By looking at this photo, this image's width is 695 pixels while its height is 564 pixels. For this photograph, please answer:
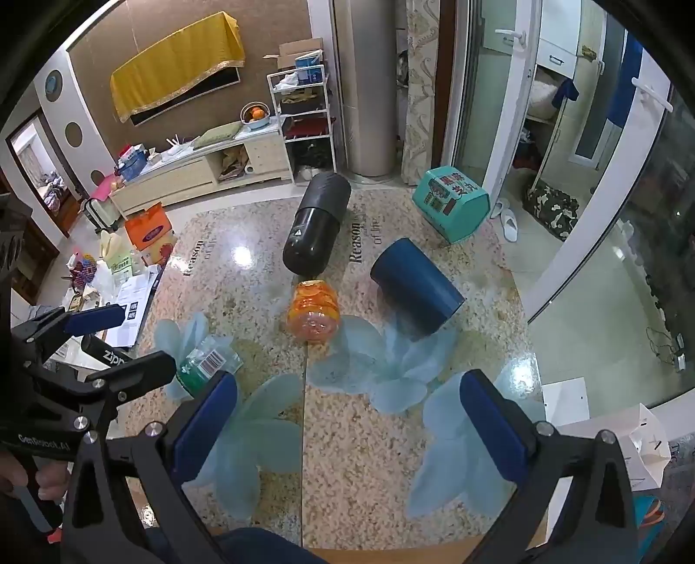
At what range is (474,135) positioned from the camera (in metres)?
1.302

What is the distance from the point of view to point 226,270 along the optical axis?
16.79 inches

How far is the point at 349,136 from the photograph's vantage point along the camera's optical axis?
148.8 cm

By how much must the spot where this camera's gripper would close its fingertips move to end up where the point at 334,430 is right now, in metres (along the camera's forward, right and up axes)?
(0.159, -0.019, -0.124)

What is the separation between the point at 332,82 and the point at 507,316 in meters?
1.590

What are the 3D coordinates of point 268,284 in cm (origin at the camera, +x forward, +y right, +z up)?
(40.3, -12.7, 1.7)

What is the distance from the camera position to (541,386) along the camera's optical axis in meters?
0.283

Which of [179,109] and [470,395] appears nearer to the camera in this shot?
[470,395]

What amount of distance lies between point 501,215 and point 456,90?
820 mm

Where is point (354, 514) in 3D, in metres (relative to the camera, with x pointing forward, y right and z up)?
(0.231, 0.006, -0.253)

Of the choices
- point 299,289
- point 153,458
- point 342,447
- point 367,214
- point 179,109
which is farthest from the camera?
point 179,109

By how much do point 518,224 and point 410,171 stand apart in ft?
2.567

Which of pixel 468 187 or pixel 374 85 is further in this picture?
pixel 374 85

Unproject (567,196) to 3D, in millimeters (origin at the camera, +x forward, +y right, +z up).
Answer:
(1465, 1720, 777)

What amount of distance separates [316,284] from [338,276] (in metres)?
0.077

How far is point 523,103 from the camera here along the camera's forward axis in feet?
1.964

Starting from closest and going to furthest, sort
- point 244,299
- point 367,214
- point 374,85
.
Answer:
point 244,299 → point 367,214 → point 374,85

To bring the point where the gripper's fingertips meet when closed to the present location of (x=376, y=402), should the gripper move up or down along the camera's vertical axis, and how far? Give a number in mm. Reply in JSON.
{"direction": "down", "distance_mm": 93}

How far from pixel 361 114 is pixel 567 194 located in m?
1.743

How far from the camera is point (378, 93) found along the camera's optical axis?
46.75 inches

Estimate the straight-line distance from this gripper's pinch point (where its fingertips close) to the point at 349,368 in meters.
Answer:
0.206

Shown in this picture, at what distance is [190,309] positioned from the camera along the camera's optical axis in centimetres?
39.2

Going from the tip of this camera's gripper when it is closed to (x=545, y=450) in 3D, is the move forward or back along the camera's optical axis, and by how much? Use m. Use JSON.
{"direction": "back", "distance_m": 0.075}

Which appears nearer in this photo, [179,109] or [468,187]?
[468,187]

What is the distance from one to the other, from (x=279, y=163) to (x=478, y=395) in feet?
6.128

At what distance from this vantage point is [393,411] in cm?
29.5

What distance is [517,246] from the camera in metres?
1.332
